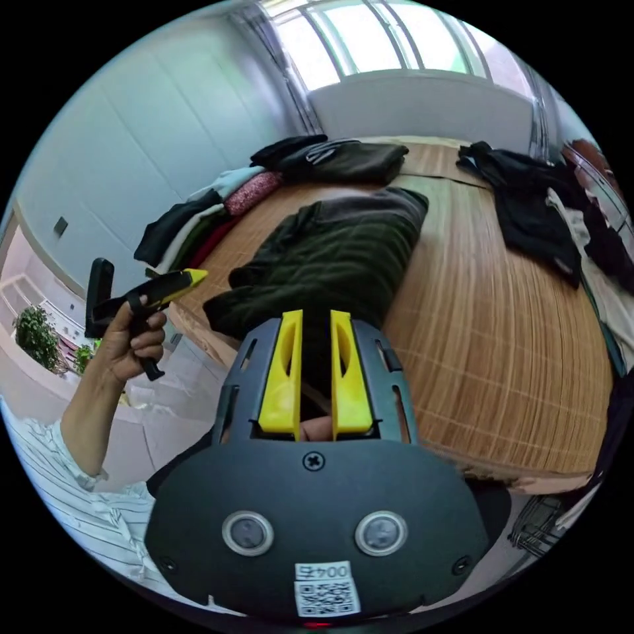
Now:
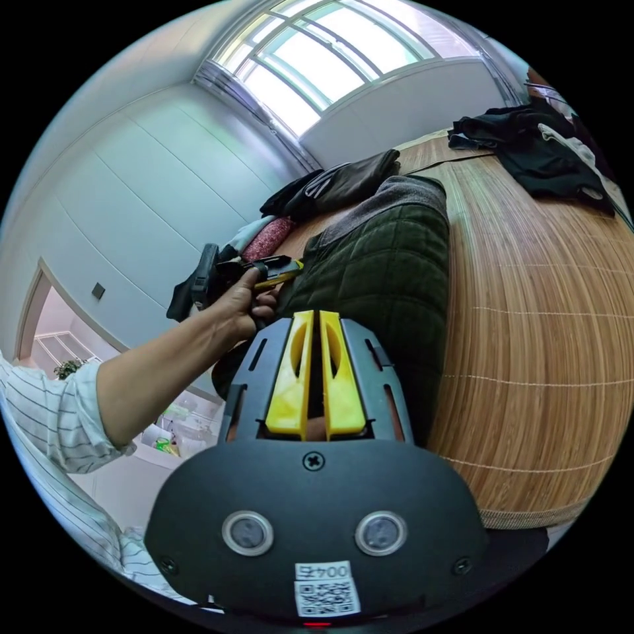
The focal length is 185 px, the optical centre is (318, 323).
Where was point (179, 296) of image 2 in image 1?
[151, 237]
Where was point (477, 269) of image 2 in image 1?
[440, 286]
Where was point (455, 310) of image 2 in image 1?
[417, 311]
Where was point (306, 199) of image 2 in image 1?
[305, 163]
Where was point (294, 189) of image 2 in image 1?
[293, 147]
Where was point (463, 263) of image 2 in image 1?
[432, 278]
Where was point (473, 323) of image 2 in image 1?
[427, 324]
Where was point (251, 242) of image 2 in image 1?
[236, 191]
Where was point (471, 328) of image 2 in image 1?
[425, 326]
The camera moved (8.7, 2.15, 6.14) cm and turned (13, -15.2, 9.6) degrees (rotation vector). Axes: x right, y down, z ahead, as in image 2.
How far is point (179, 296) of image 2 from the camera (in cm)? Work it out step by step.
In image 1: (151, 237)
Lens distortion: too large to triangulate
Depth ≈ 75.1 cm
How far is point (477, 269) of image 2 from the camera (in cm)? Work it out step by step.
In image 1: (440, 286)
Lens distortion: too large to triangulate
Depth ≈ 19.1 cm
